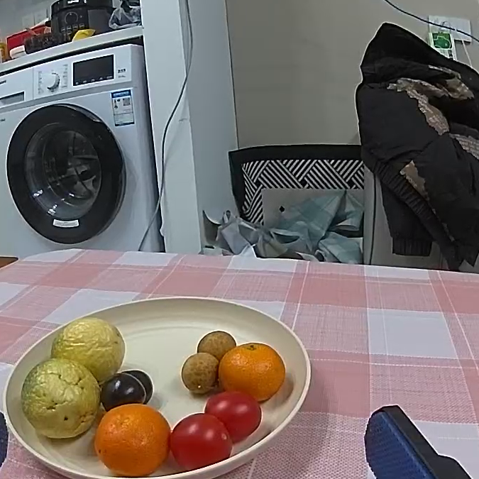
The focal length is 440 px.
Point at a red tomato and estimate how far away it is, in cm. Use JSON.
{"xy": [199, 438], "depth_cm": 20.7}
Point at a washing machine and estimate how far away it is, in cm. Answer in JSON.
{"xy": [69, 120], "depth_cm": 126.0}
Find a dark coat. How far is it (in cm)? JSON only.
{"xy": [432, 143], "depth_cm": 74.8}
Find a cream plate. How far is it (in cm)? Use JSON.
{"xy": [160, 332], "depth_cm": 34.8}
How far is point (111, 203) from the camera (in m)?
1.318
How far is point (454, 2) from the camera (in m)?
1.124
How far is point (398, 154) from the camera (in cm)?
78.6
